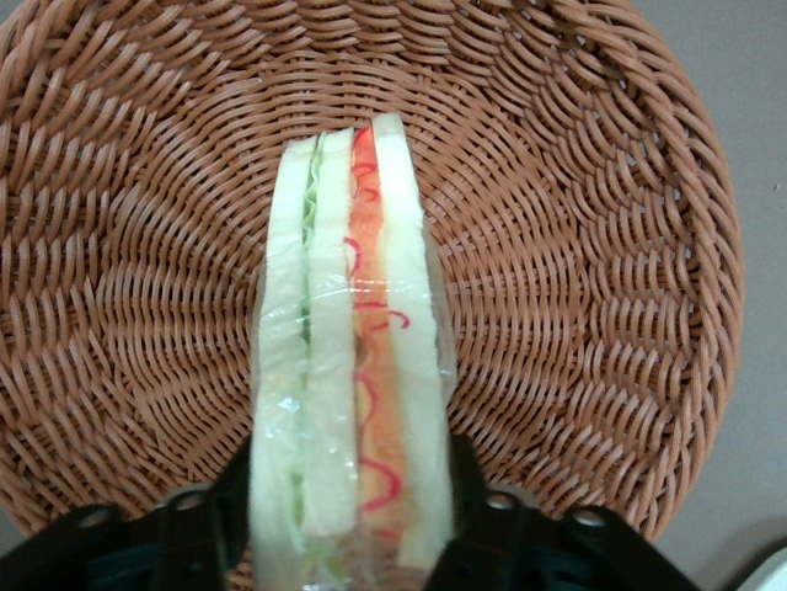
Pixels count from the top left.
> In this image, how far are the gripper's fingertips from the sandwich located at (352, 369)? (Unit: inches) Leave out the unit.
2.0
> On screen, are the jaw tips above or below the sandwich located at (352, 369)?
below
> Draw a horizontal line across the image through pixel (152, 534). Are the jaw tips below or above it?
above
